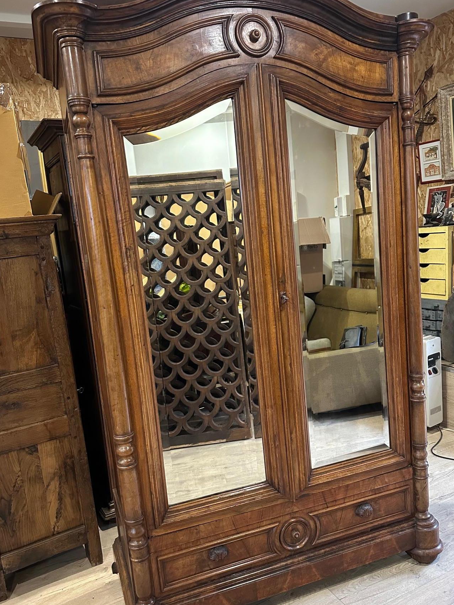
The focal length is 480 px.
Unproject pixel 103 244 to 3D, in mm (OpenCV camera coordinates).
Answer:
(-339, -160, 1339)

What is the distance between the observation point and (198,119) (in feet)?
4.67

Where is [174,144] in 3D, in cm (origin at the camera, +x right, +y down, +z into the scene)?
(-15, -46, 142)

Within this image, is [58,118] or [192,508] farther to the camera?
[58,118]

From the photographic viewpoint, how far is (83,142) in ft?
4.26

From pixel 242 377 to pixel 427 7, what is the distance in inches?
111

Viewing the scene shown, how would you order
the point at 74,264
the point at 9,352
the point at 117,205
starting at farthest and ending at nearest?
the point at 74,264 > the point at 9,352 > the point at 117,205

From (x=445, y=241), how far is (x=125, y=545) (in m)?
2.41

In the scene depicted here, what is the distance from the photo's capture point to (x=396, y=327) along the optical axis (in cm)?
168

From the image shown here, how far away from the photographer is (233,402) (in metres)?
1.56

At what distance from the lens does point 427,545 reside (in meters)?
1.75

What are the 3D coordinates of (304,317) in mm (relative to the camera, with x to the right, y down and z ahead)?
(249, 49, 1561)

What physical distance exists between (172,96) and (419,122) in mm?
2504

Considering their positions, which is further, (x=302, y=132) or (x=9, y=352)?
(x=9, y=352)

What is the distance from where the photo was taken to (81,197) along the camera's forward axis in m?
1.34

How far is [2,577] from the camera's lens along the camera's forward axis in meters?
1.83

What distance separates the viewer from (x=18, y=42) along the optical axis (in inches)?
110

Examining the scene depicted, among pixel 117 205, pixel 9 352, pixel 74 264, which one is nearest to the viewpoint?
pixel 117 205

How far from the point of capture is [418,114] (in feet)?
11.0

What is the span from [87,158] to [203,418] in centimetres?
85

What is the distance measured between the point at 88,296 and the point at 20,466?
0.74 meters

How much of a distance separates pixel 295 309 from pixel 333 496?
0.66 metres

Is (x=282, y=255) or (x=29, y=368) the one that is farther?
(x=29, y=368)
